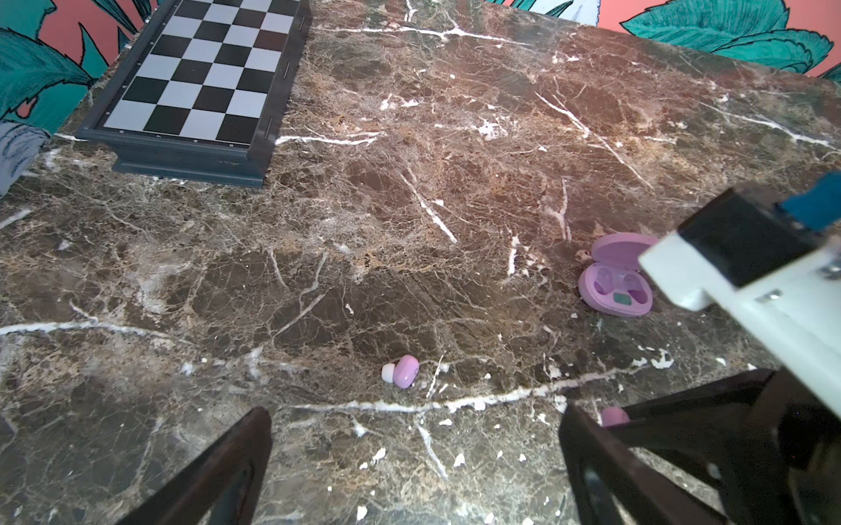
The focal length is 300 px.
What is the forward (approach-axis) distance from the jaw tips to the lilac charging case at pixel <614, 288>? Roughly is fine.
=> Roughly 148 mm.
What is the forward (approach-axis) distance from the jaw tips to the lid at pixel <617, 250>? Roughly is fine.
=> Roughly 152 mm.
What is the forward (approach-axis) distance from the jaw tips to the lilac earbud at pixel <401, 374>? Roughly is fine.
=> Roughly 88 mm.
Do I correct left or right to get aligned with the lilac charging case at pixel <614, 288>?
=> Right.
Does aligning the hand with the lid at pixel <617, 250> involve moving right? (yes/no)
=> Yes.
